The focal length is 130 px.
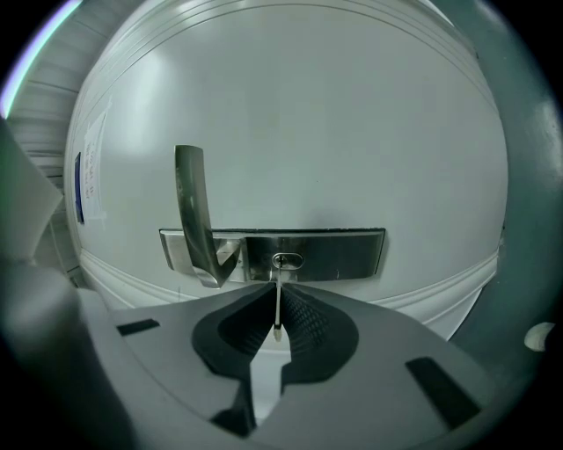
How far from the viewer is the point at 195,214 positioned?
9.7 cm

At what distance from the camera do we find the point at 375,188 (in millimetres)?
141

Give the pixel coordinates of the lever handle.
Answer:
(192, 212)

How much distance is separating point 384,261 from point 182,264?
0.31 metres

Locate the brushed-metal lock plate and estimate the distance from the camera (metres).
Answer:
(343,253), 0.154 metres

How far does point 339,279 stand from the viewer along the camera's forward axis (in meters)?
0.16

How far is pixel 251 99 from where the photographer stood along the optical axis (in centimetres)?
12.7

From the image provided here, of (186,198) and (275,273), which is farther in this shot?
(275,273)

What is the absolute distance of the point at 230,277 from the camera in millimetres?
168

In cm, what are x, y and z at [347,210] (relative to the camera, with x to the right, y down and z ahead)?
(7.8, -1.4, 14.9)

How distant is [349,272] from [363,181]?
4.60 inches

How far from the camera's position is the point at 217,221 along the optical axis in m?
0.16

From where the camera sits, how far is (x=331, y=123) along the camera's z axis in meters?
0.13

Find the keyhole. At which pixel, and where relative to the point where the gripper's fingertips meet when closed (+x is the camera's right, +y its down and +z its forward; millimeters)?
(286, 259), offset (12, -7, 52)

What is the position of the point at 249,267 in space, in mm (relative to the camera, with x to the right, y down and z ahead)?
(-43, 59, 165)

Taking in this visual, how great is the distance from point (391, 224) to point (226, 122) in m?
0.25

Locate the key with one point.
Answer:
[278,308]

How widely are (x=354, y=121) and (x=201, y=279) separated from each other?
0.24 meters

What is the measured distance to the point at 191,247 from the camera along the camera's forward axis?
9.9 cm

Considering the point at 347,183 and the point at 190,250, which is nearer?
the point at 190,250

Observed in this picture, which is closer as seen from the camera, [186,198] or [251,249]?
[186,198]
